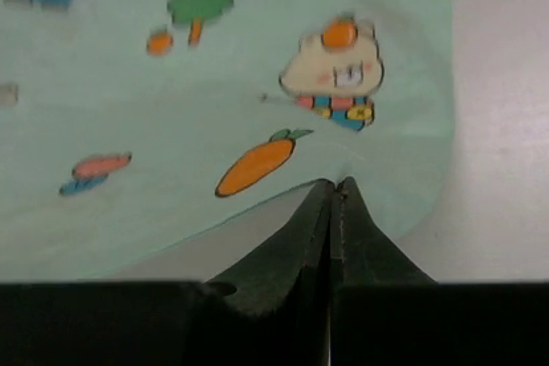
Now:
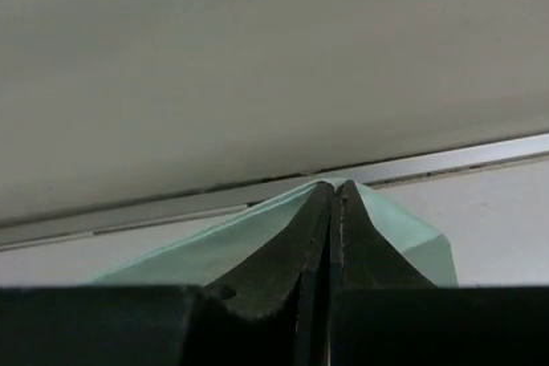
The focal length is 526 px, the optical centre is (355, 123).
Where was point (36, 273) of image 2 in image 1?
out of view
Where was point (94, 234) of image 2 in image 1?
out of view
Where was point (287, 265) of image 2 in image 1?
on the gripper
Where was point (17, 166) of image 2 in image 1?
out of view
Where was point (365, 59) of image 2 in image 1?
out of view
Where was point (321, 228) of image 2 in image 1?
on the gripper
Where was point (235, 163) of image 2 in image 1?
out of view
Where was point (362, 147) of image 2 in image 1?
out of view
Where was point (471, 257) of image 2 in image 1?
out of view
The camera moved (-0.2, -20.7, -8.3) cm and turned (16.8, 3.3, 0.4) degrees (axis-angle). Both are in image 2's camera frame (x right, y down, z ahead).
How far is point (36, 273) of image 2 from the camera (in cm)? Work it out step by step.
Match in image 1: out of view, so can't triangulate
Depth by eye ~ 59.1 cm
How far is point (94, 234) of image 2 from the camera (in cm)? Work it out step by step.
Match in image 1: out of view, so can't triangulate
Depth by eye ~ 60.3 cm
